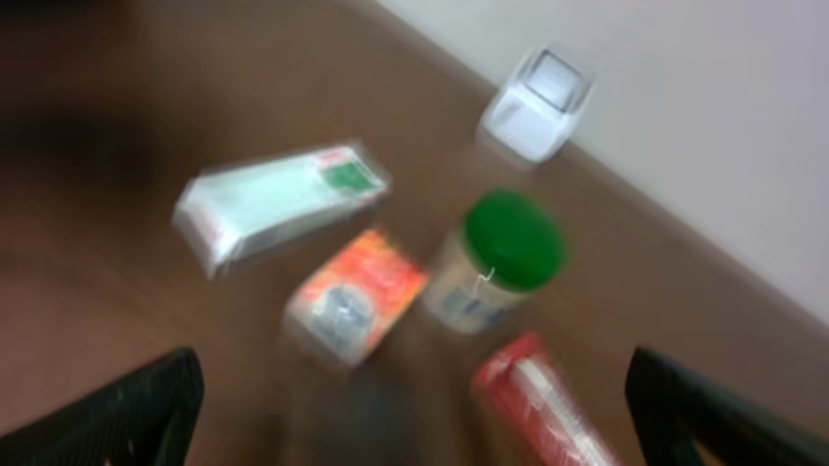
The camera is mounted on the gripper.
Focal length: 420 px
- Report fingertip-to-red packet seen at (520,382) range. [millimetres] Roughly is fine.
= 199
